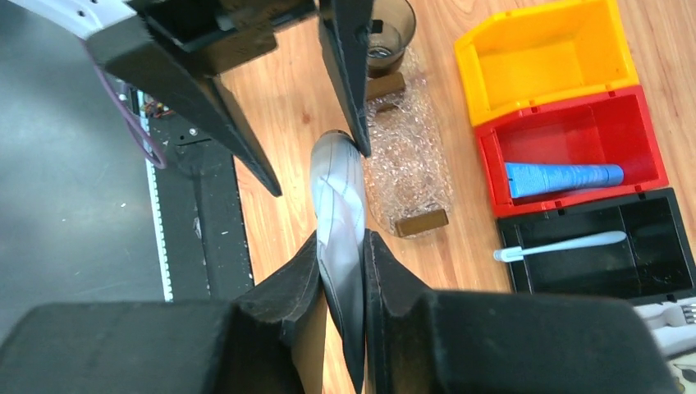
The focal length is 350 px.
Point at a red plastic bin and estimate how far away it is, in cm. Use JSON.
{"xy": [590, 129], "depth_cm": 47.4}
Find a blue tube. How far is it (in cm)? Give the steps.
Pixel: (535, 180)
Opposite edges: (508, 180), (622, 180)
Size in pixels = 622 - 508 = 114 px
Real size ≈ 14.8 cm
Depth = focal length * real size / size in pixels = 350 * 14.8 / 114 = 45.4 cm
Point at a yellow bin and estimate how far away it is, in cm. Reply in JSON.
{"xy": [544, 53], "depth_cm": 48.9}
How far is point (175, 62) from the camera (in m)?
0.130
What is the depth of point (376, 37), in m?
0.479
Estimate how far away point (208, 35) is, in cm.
15.8
